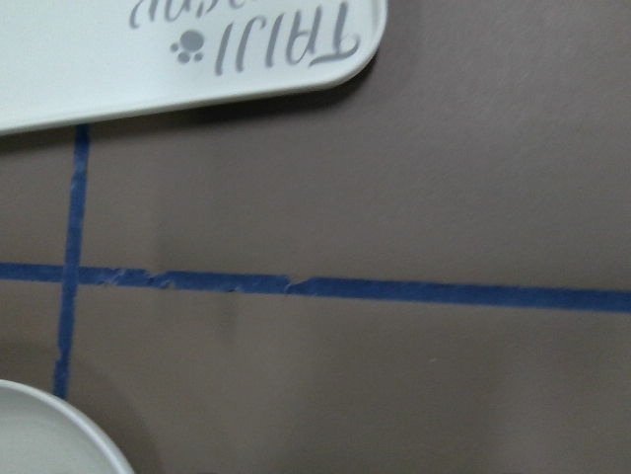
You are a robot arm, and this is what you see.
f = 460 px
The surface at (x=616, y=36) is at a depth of 21 centimeters.
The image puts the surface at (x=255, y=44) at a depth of 24 centimeters.
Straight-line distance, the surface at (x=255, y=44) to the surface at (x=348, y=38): 5 centimeters.
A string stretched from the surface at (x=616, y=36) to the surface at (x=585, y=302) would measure 13 centimeters.
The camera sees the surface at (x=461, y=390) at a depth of 21 centimeters.
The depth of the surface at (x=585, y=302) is 21 centimeters.
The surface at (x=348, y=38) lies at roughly 23 centimeters from the camera.
